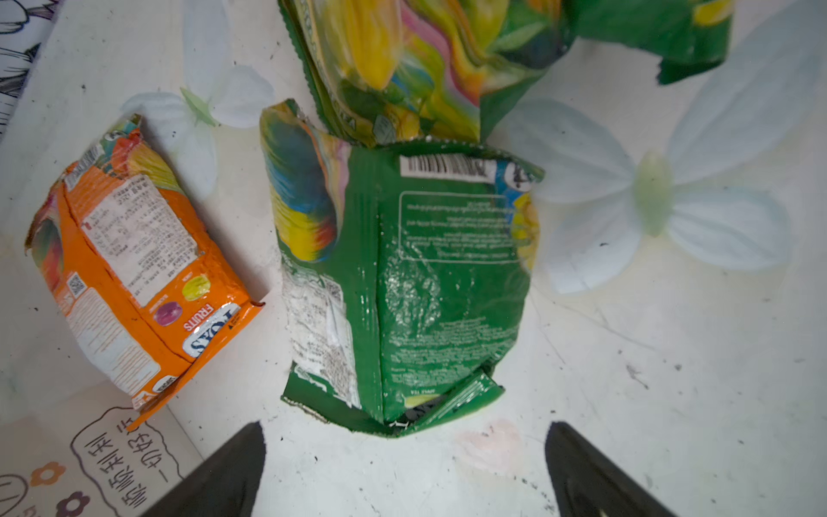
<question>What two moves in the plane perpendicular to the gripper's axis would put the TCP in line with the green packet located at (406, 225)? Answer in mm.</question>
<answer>right 2 mm and up 59 mm</answer>
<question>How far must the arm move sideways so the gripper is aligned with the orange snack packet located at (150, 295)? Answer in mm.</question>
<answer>left 148 mm</answer>
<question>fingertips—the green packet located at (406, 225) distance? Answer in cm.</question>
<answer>6.5 cm</answer>
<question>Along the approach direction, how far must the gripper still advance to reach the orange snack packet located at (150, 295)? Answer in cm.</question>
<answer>8.7 cm</answer>
